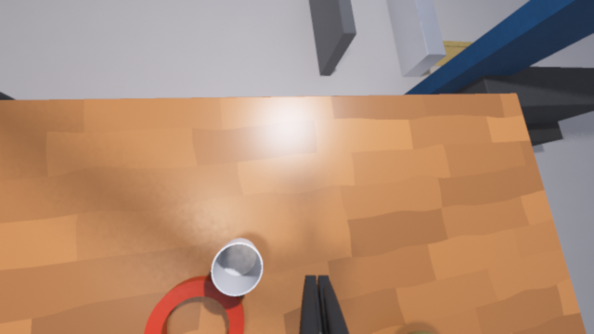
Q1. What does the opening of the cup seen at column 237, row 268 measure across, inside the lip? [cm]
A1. 5.1

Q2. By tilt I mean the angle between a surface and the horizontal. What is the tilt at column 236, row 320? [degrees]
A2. 0

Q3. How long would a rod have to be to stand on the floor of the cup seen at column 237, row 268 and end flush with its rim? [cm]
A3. 7.2

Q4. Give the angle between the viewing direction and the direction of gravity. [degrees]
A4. 16

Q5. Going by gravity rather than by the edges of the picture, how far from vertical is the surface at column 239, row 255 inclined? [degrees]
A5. 90

